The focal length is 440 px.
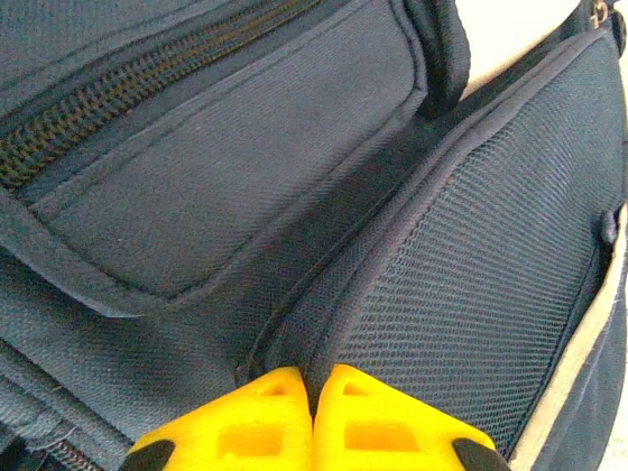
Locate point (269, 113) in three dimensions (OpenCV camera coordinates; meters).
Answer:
(-0.011, -0.031, 0.110)

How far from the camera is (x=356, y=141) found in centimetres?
12.8

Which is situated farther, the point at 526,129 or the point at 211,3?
the point at 526,129

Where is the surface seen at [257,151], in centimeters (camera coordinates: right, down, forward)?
(-1.4, -2.1, 10.9)

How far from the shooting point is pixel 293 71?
11.3 cm

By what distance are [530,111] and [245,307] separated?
10.8 centimetres

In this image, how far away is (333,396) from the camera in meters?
0.08

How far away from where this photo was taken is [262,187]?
110 mm

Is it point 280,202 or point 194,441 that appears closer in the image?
point 194,441

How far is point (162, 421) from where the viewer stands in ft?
0.34

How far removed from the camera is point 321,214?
0.12 m

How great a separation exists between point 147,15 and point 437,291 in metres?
0.10

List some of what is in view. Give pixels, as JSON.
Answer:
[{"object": "mesh panel", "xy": [490, 271]}]

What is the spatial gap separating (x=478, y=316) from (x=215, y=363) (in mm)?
74

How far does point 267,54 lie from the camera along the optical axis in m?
0.11

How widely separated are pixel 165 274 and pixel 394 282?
0.05m

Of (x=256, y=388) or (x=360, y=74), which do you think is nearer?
(x=256, y=388)

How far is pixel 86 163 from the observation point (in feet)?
0.28
